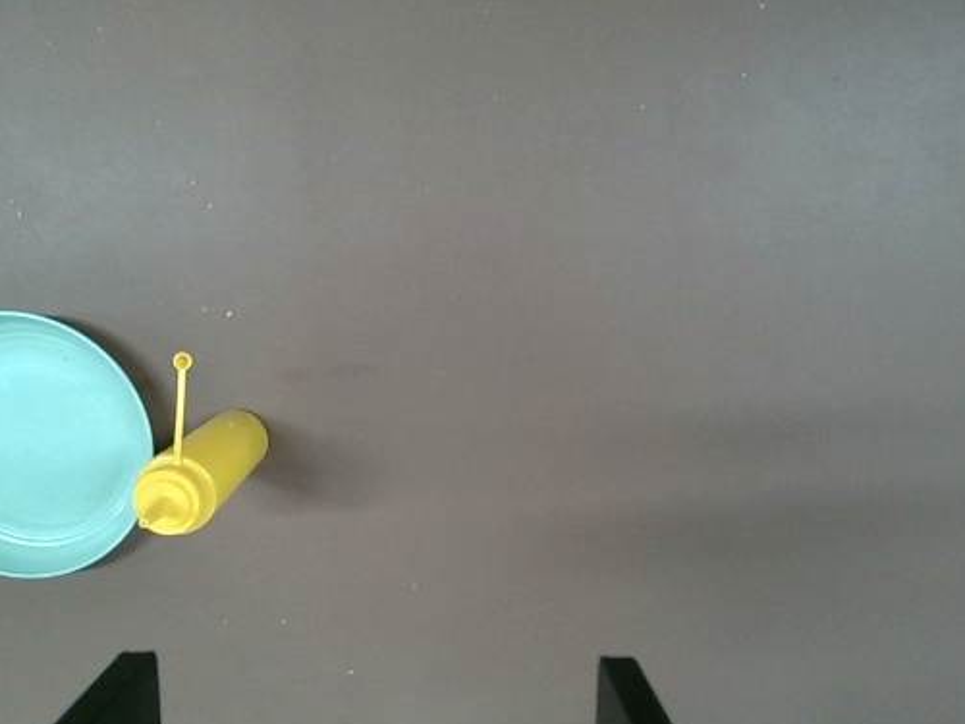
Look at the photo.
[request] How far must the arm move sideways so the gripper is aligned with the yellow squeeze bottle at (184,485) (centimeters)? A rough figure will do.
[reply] About 13 centimeters left.
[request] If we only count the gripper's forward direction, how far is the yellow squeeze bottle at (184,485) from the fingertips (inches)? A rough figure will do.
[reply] Roughly 10 inches.
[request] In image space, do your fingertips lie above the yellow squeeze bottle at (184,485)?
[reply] No.
